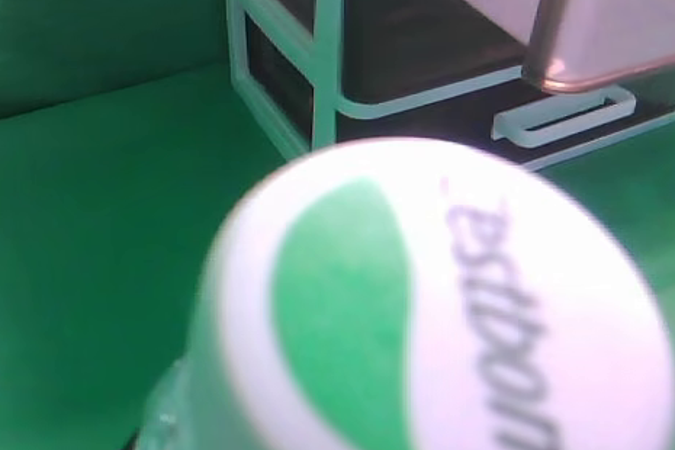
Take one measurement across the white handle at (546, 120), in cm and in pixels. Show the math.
Physical span ~ 11.1 cm
Endpoints: (492, 138), (632, 94)
Span in pixels = sqrt((632 - 492)**2 + (138 - 94)**2) = 147 px
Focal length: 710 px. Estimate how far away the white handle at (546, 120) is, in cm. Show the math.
Depth = focal length * physical span / span in pixels = 710 * 11.1 / 147 = 53.6 cm
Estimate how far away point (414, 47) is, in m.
0.43
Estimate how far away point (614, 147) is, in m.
0.57
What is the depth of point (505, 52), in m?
0.47
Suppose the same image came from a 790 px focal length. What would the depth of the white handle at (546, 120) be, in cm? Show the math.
Depth = focal length * physical span / span in pixels = 790 * 11.1 / 147 = 59.7 cm
